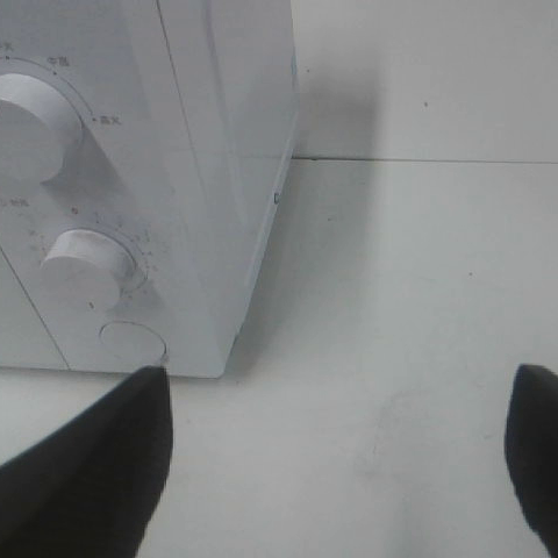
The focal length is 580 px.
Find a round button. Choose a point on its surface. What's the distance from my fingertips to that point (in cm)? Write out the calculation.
Where the fingertips would meet: at (338, 406), depth ~ 12.0 cm
Round button: at (131, 342), depth ~ 31.9 cm
Forward = object depth - fingertip depth = 31.9 - 12.0 = 19.9 cm
Right of the fingertips ~ -11.3 cm
Down from the fingertips ~ 1.6 cm
Distance = sqrt(forward**2 + right**2 + down**2) = sqrt(19.9**2 + (-11.3)**2 + 1.6**2) = 22.9 cm
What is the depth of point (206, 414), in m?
0.335
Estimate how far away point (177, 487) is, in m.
0.303
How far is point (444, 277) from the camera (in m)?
0.409
